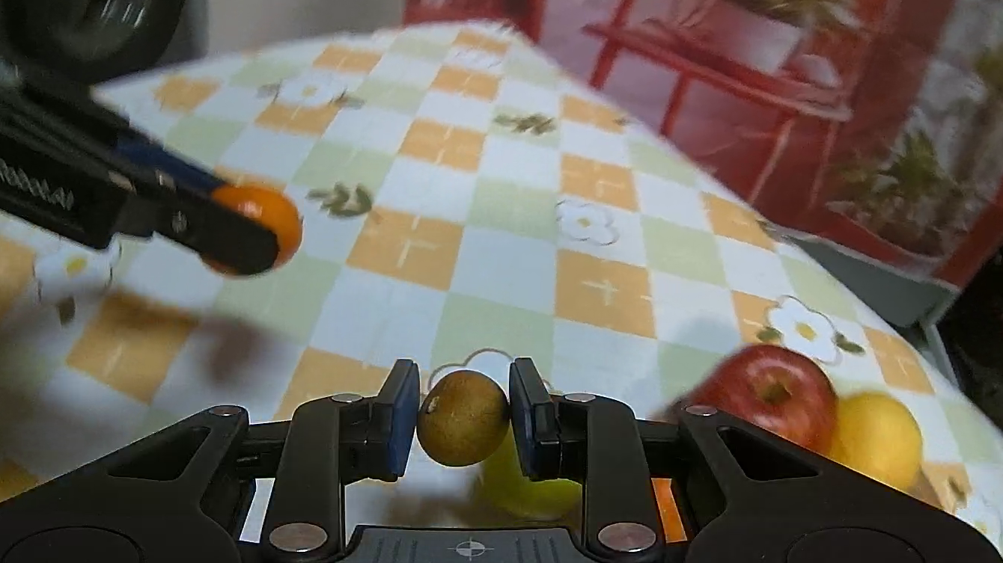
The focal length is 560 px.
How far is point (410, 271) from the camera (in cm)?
28.5
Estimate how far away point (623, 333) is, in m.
0.272
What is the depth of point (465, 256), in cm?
29.9
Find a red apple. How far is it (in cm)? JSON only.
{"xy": [770, 386], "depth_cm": 17.8}
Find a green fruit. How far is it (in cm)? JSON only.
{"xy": [462, 424], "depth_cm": 12.8}
